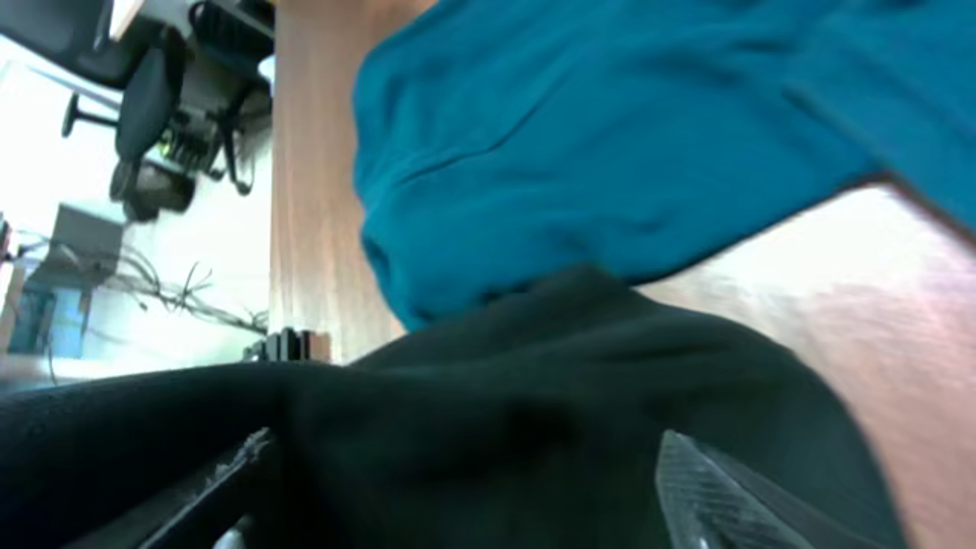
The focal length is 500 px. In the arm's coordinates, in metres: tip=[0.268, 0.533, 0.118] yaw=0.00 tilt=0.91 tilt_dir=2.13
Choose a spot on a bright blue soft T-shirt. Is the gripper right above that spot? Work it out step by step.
Bright blue soft T-shirt: at (604, 131)
Spot straight below the gripper: (647, 443)
Offset right in the image ≈ -0.012 m
Offset up in the image ≈ 0.140 m
Image right, in the arm's axes = (cos(yaw), sin(yaw)) = (cos(0.00), sin(0.00)) = (1.000, 0.000)
Image up, in the arm's axes = (-sin(yaw), cos(yaw)) = (0.000, 1.000)
Move = offset right × image right + offset up × image up = -0.012 × (1.000, 0.000) + 0.140 × (0.000, 1.000) = (-0.012, 0.140) m
New position = tip + move = (0.268, 0.533) + (-0.012, 0.140) = (0.256, 0.673) m
Distance to move = √((-0.012)² + 0.140²) = 0.141 m
Lined up (within 0.02 m)? 0.141 ≥ 0.02, so no
